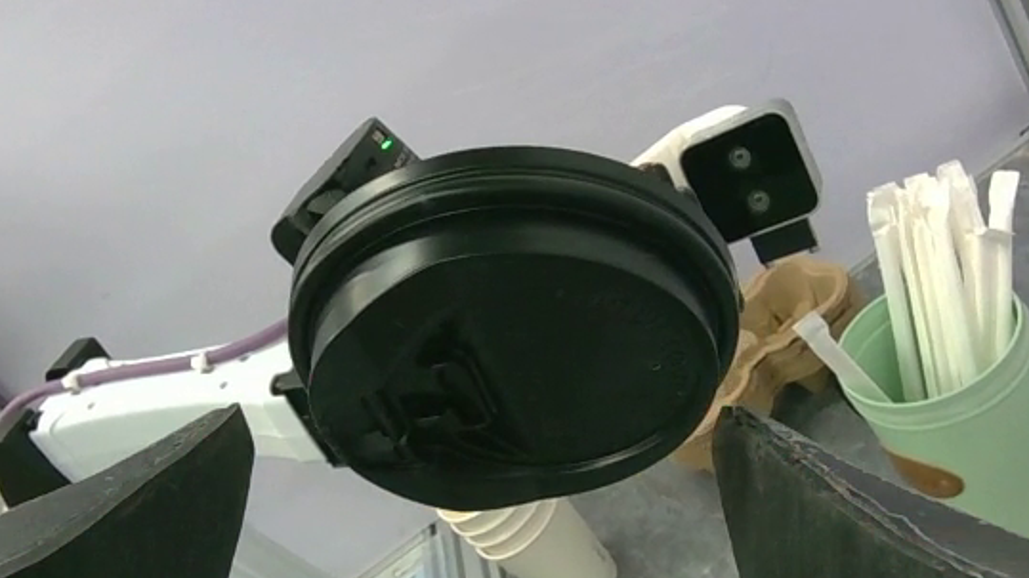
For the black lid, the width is 8.4 centimeters.
